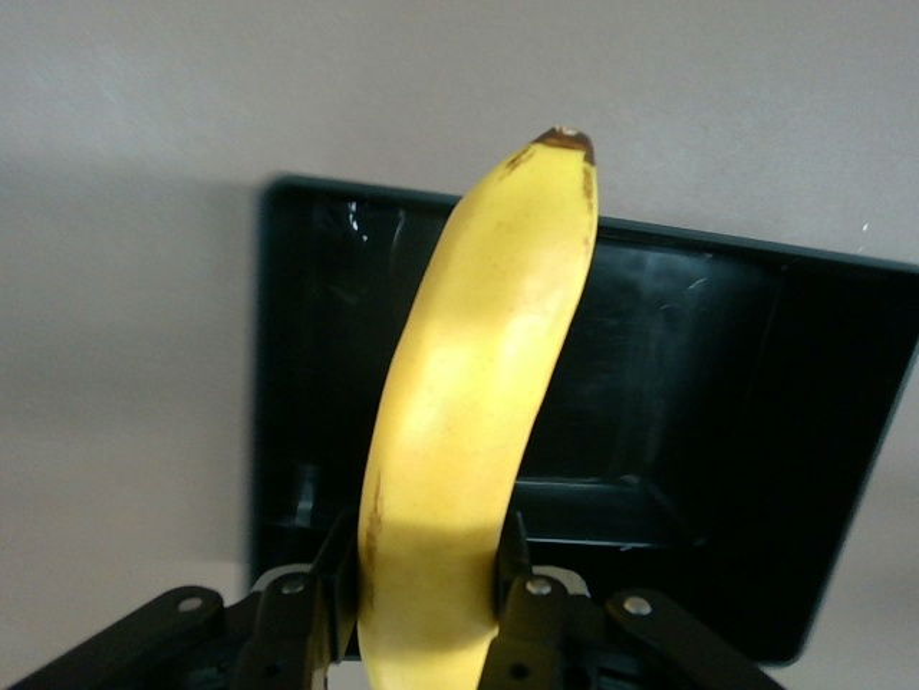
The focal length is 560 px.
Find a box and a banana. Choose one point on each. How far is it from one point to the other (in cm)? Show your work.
Box: pixel (689, 417), depth ~ 38.4 cm
Banana: pixel (474, 417), depth ~ 11.9 cm
Offset across the image ~ 15.7 cm
Depth offset = 38.4 - 11.9 = 26.5 cm
Distance = sqrt(offset across the image**2 + depth offset**2) = sqrt(15.7**2 + 26.5**2) = 30.8 cm
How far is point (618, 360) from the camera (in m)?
0.365
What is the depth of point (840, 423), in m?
0.320
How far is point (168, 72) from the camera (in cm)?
29.1
